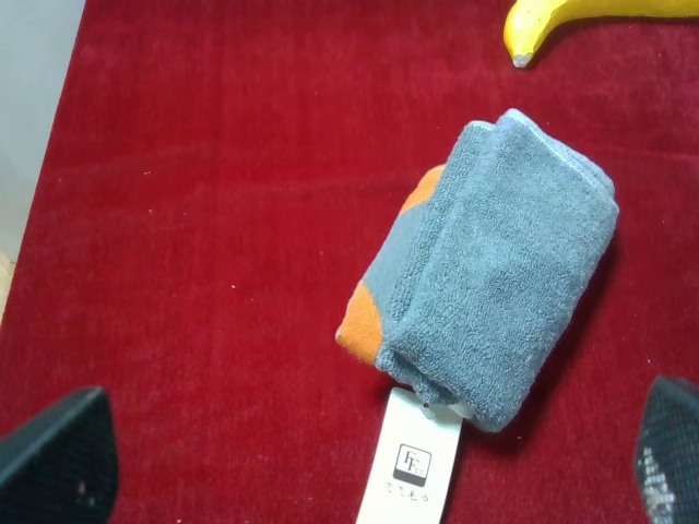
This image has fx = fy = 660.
Given the surface at (524, 326) and the surface at (323, 350), return the one closer to the camera.
A: the surface at (323, 350)
B: the surface at (524, 326)
-> B
Say the depth of the surface at (466, 403).
A: 12.4 inches
B: 24.6 inches
-> A
Check which of the surface at (457, 433) and the surface at (32, 143) is farther from the camera.
A: the surface at (32, 143)
B: the surface at (457, 433)
-> A
If you measured straight from the surface at (323, 350) to the surface at (524, 326) with a ruler, what would you get?
A: 4.6 inches
B: 15.2 inches
C: 8.3 inches
D: 2.5 inches
-> A
From this vantage point, how far off is the surface at (286, 473)?
A: 6.7 inches
B: 13.8 inches
-> B
Looking at this photo, what's the depth of the surface at (375, 284)?
A: 27.0 inches
B: 3.0 inches
C: 6.2 inches
D: 13.0 inches
-> D
